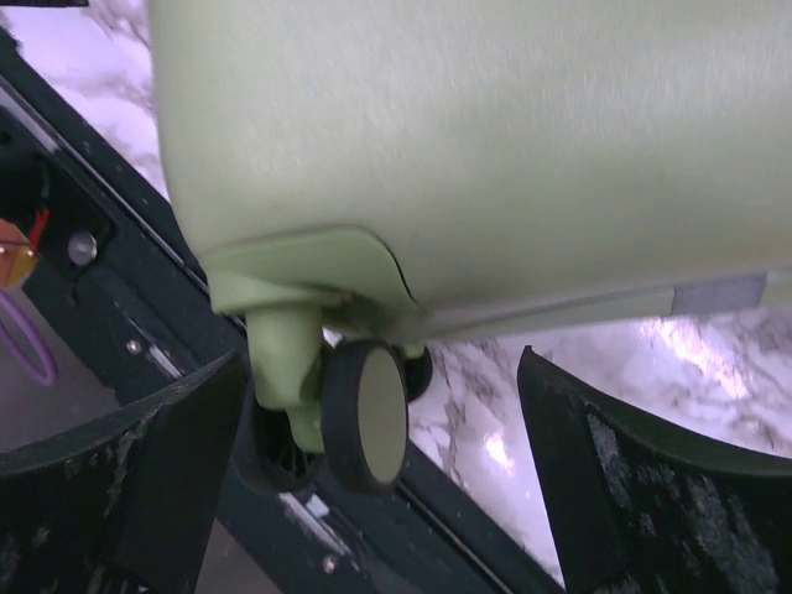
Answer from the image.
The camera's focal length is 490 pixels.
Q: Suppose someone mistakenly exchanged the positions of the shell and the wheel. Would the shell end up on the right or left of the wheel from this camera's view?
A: Left
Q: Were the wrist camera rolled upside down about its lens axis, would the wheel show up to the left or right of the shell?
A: Right
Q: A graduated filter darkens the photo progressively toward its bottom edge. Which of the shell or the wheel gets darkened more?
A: The wheel
